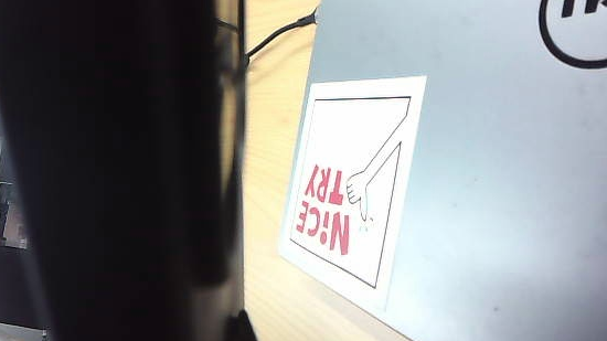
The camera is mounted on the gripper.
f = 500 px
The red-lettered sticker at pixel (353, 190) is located 13.6cm from the end effector's fingertips.
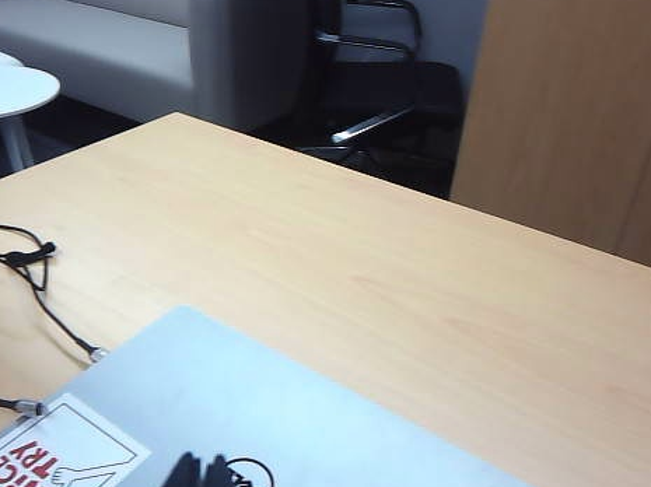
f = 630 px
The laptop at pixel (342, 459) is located 35.9cm from the end effector's fingertips.
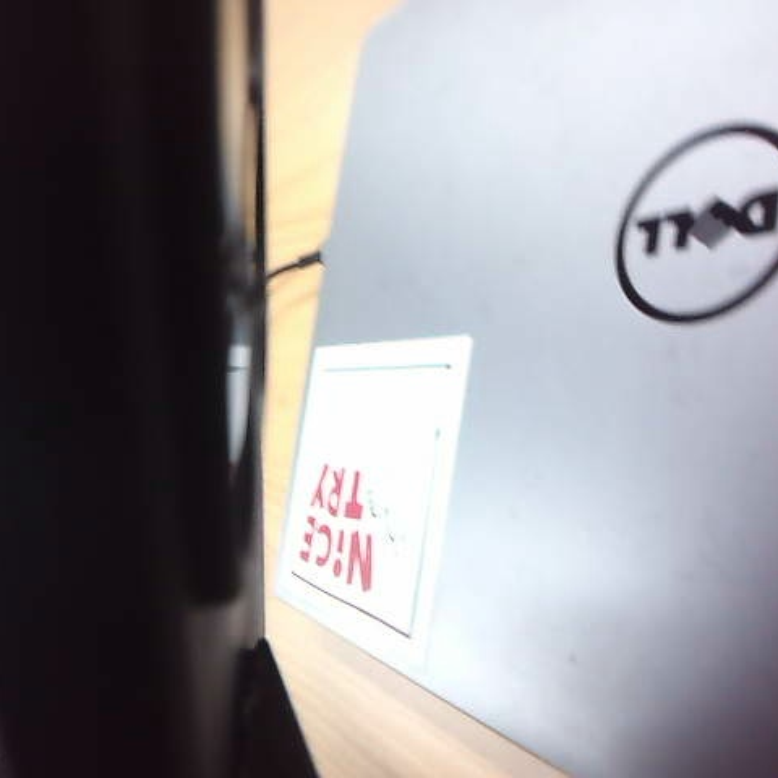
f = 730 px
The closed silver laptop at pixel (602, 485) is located 9.7cm from the end effector's fingertips.
